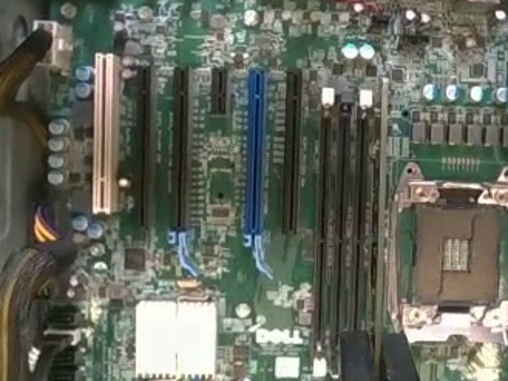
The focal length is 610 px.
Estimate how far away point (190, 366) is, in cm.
34.6
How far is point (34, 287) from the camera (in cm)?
27.0
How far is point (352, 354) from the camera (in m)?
0.136
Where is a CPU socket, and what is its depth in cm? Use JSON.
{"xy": [454, 278], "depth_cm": 35.4}
